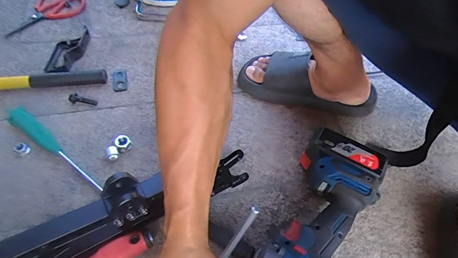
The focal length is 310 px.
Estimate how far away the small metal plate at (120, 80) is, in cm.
60.9
